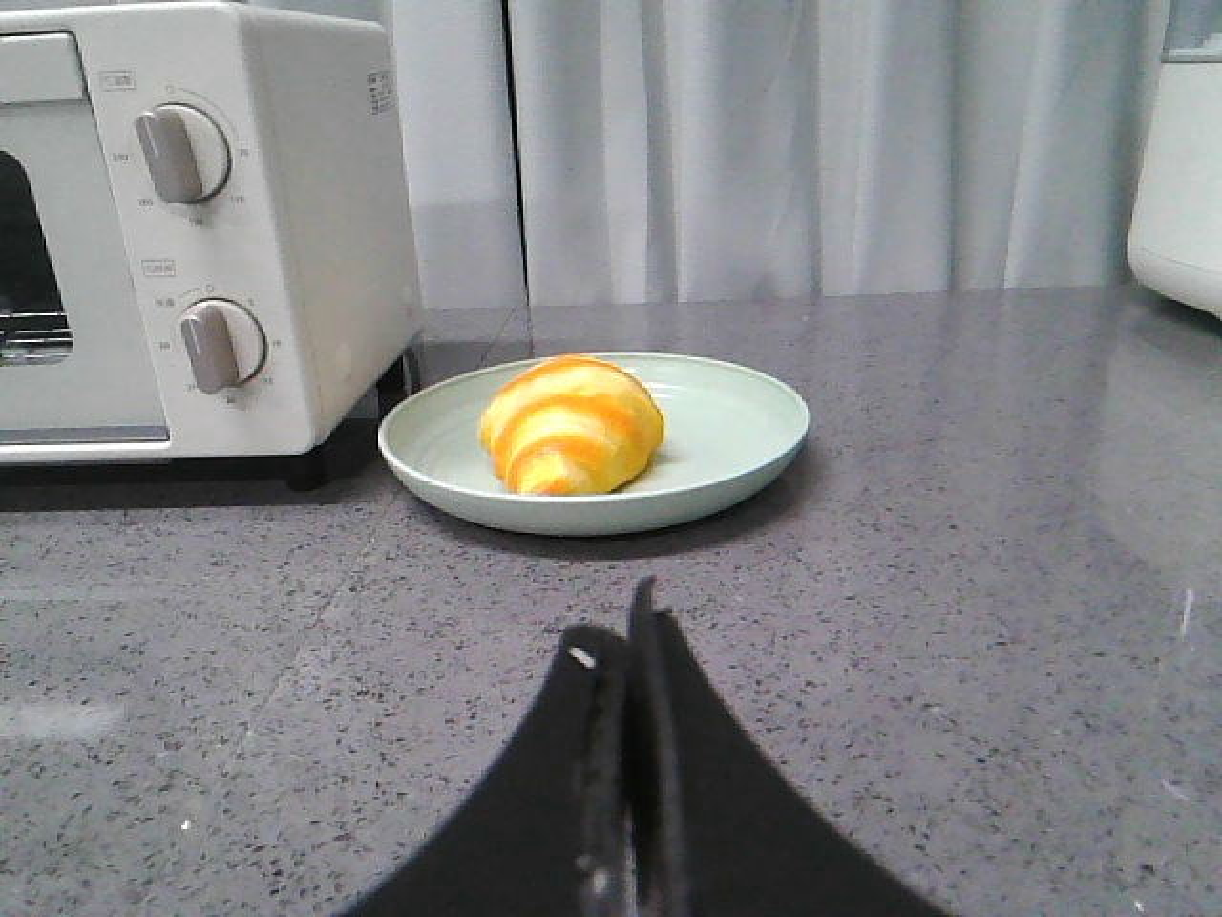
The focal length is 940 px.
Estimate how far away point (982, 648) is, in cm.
29.7
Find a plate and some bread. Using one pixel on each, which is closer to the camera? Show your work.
Plate: at (736, 421), depth ~ 46.8 cm
Bread: at (575, 425), depth ~ 39.3 cm
Depths: 39.3 < 46.8
Closer: bread
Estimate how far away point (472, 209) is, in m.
0.747
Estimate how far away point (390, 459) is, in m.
0.391
